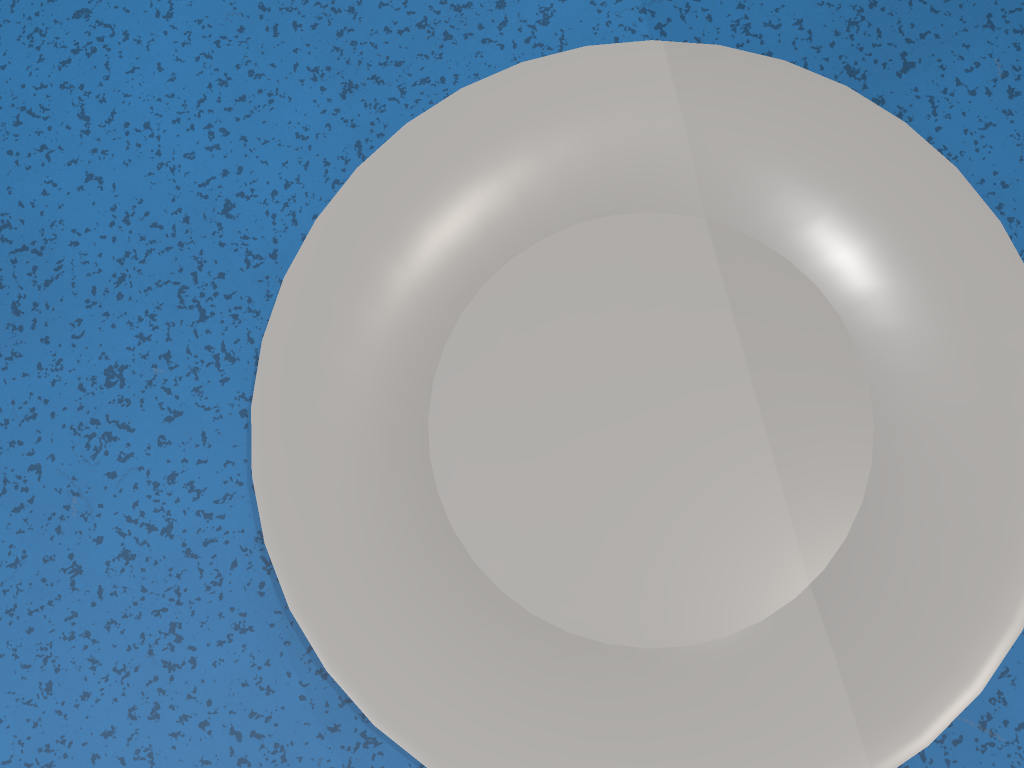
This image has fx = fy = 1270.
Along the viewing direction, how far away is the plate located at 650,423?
28.5 cm

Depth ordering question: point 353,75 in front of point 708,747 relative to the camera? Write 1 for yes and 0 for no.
0

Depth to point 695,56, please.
29.2 cm

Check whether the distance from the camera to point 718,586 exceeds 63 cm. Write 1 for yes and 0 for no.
0

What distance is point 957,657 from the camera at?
26.0 cm

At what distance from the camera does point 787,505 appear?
27.9 cm

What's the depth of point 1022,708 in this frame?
27.0 cm

